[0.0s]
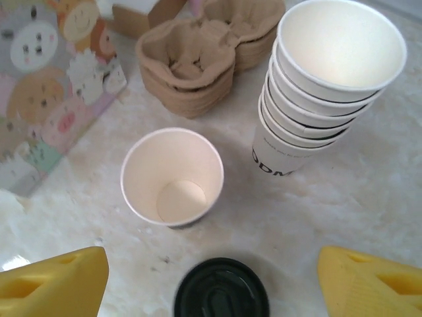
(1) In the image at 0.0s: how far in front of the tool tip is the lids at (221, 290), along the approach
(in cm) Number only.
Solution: 9.1
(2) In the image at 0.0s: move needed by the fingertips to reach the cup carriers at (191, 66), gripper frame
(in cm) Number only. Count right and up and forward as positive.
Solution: (-2.5, 3.6, 29.6)
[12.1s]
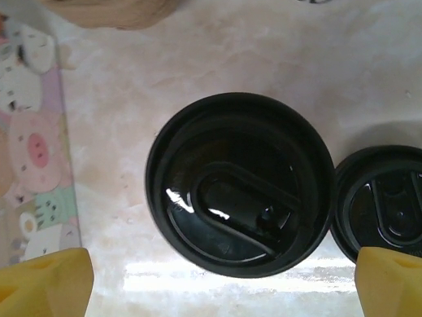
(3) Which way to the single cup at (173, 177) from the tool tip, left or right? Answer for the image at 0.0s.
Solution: left
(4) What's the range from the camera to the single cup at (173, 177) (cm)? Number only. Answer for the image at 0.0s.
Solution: 32.7
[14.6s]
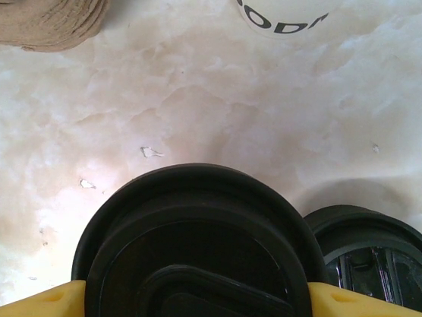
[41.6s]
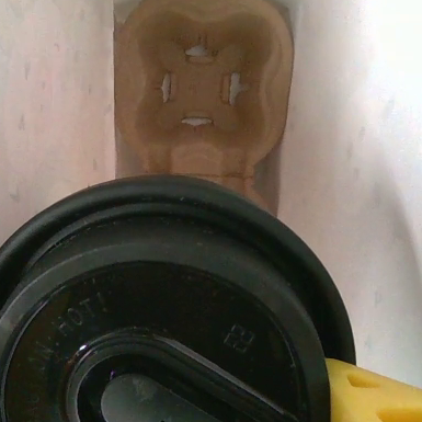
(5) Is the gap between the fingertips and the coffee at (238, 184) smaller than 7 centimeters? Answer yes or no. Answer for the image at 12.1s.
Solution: yes
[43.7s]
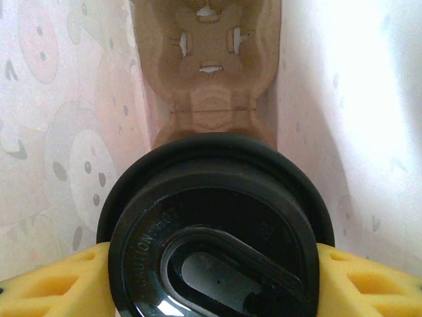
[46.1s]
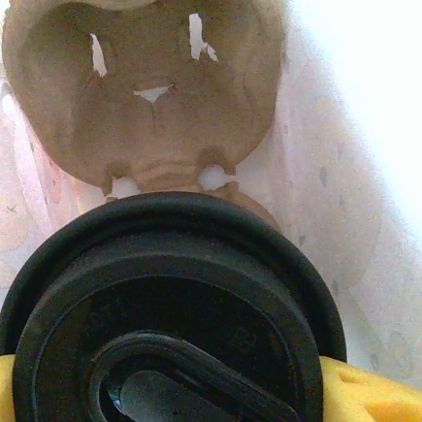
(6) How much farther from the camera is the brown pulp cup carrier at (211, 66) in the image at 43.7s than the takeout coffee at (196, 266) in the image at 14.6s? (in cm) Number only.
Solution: 15.0
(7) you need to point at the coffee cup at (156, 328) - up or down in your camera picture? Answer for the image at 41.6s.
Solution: up
